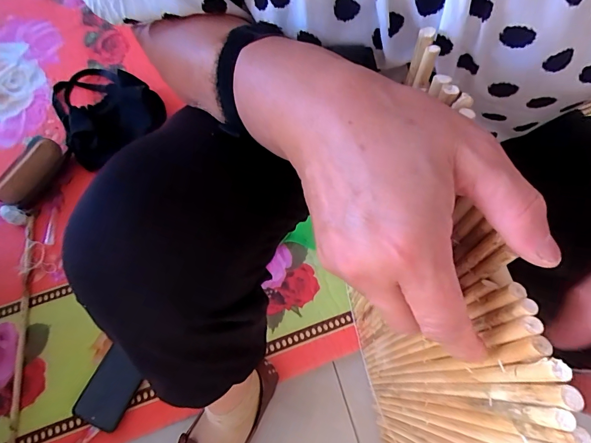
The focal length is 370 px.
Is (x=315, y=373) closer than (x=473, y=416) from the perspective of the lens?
No

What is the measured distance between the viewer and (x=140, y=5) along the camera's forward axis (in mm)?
254

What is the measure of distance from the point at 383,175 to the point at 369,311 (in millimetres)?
374

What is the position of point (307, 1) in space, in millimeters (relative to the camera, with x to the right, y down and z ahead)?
(7, -128, 213)

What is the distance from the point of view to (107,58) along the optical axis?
3.178 feet

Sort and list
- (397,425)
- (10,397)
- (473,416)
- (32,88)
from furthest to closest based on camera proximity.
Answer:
1. (32,88)
2. (10,397)
3. (397,425)
4. (473,416)

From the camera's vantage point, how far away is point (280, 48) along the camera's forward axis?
0.603ft

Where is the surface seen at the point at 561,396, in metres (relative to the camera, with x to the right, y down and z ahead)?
(0.097, 0.064, 0.134)

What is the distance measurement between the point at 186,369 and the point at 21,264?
0.55 meters

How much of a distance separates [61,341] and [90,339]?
0.04 meters

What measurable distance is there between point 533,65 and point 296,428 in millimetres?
549

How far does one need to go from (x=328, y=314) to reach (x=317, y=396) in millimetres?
127

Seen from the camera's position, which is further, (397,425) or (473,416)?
(397,425)

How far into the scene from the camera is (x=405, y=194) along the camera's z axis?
0.14m

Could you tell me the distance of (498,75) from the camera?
0.22m

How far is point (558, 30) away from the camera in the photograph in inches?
7.48

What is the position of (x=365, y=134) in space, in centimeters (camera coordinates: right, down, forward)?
(2.8, -3.5, 14.9)

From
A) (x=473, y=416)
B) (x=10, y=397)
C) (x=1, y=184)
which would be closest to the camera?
(x=473, y=416)

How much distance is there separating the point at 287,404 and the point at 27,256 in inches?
20.22

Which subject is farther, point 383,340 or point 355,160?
point 383,340

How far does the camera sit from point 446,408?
0.26 m

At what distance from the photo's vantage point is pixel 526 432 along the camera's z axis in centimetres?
16.2

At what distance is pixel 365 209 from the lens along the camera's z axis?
146 millimetres
